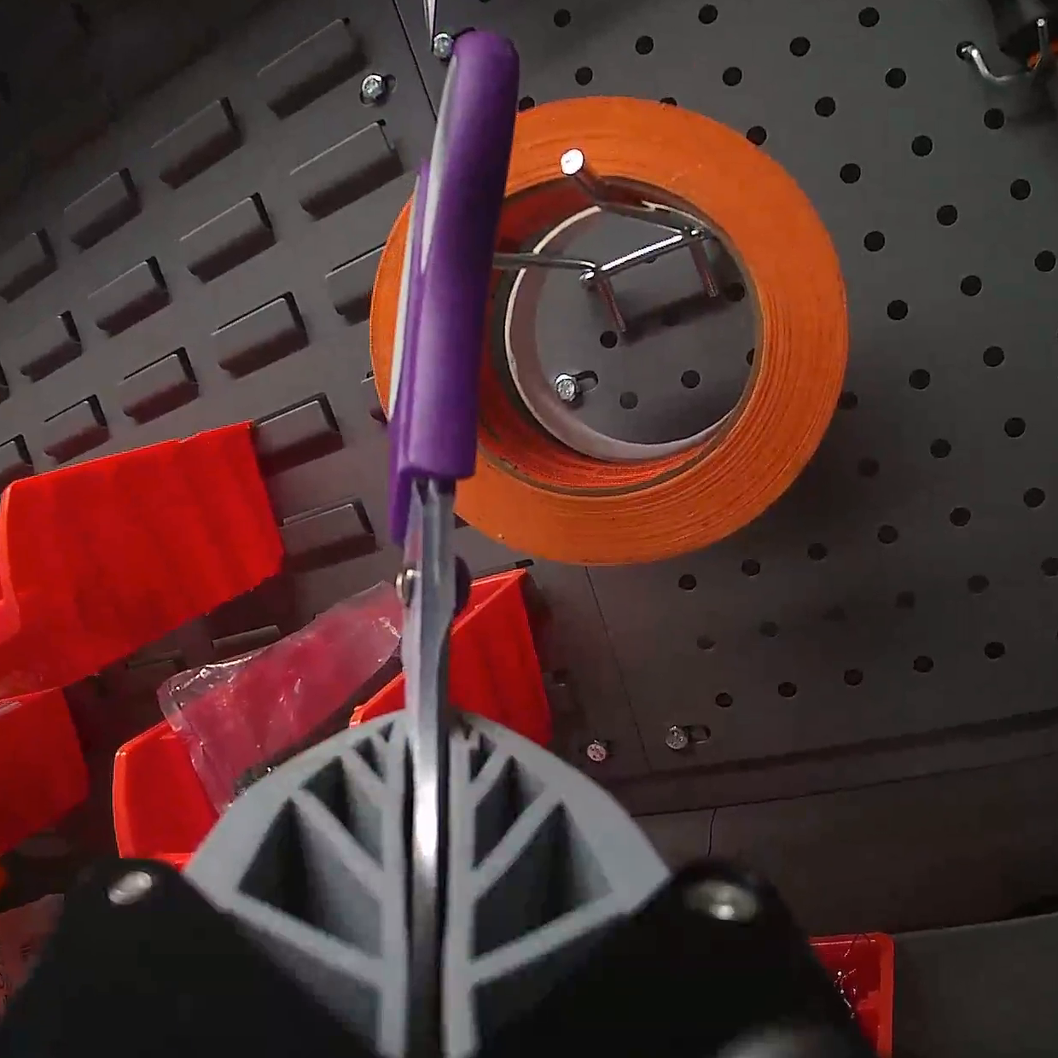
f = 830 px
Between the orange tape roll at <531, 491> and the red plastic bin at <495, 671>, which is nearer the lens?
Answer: the orange tape roll
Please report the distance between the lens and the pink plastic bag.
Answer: 28.6 centimetres
